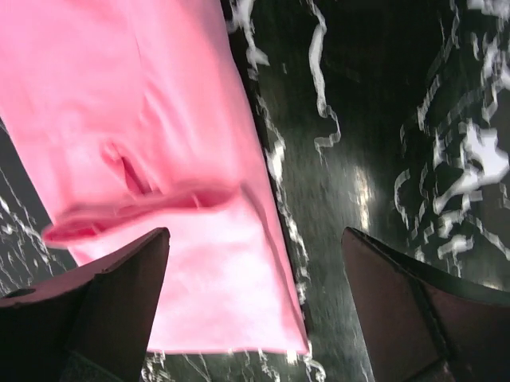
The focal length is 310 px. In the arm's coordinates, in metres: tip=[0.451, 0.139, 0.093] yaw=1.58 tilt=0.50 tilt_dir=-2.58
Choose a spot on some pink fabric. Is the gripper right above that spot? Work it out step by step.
Pink fabric: pixel (124, 109)
Where the gripper would land: (287, 172)
Offset right in the picture ~ -0.120 m
Offset up in the picture ~ 0.041 m
Picture right, in the arm's axes = (cos(yaw), sin(yaw)) = (cos(1.58), sin(1.58)) = (-0.009, 1.000)
Picture up, in the arm's axes = (-sin(yaw), cos(yaw)) = (-1.000, -0.009)
Move = offset right * picture right + offset up * picture up = -0.120 * (-0.009, 1.000) + 0.041 * (-1.000, -0.009) = (-0.040, -0.120) m
New position = tip + move = (0.451, 0.139) + (-0.040, -0.120) = (0.411, 0.019) m
Distance to move = sqrt((-0.040)**2 + (-0.120)**2) = 0.126 m
Lined up (within 0.02 m)? 0.126 >= 0.02, so no
